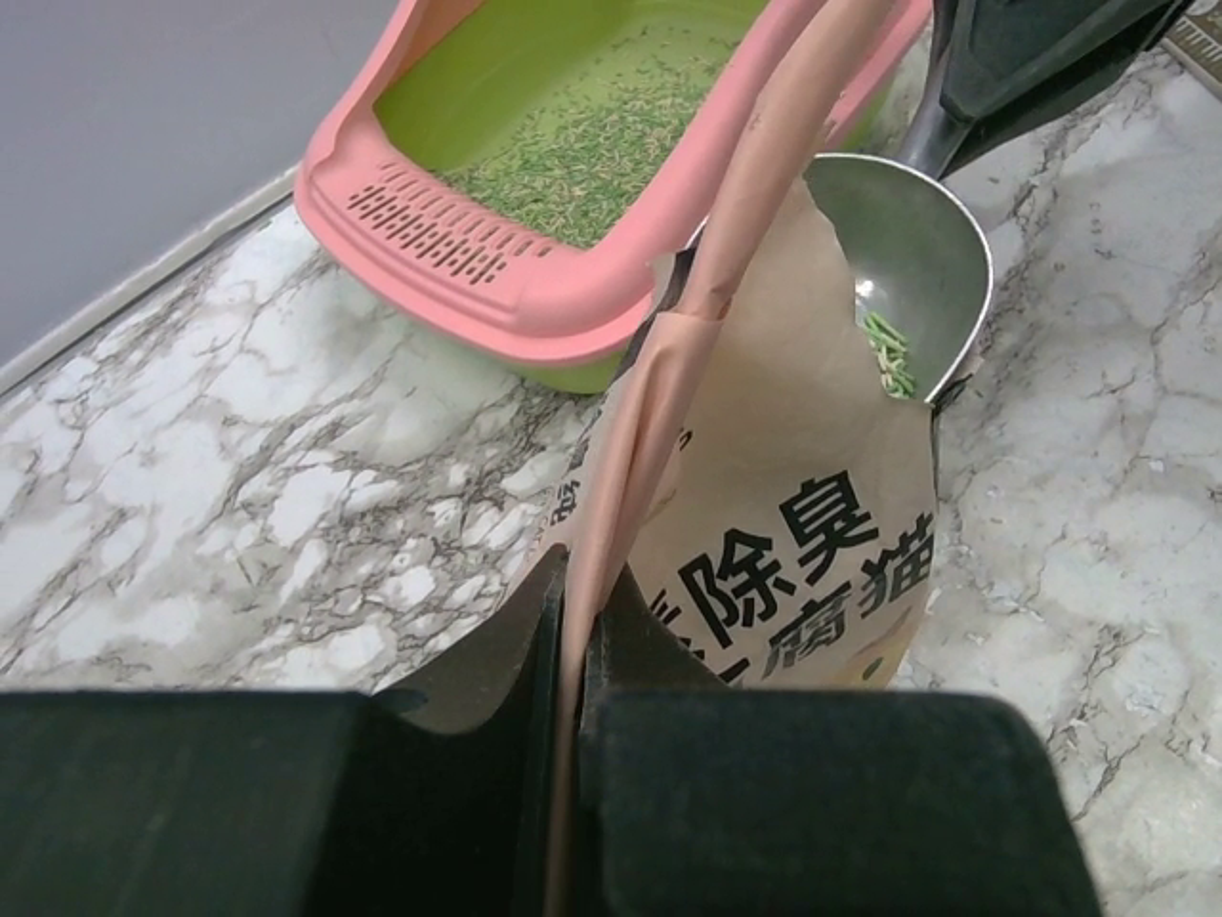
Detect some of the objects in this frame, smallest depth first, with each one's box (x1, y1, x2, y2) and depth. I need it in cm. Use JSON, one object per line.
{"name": "green pellet litter", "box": [863, 311, 916, 399], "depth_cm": 22.6}
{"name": "green pellet litter", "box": [437, 23, 735, 248], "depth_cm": 52.3}
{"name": "pink green litter box", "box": [294, 0, 930, 394], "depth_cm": 53.5}

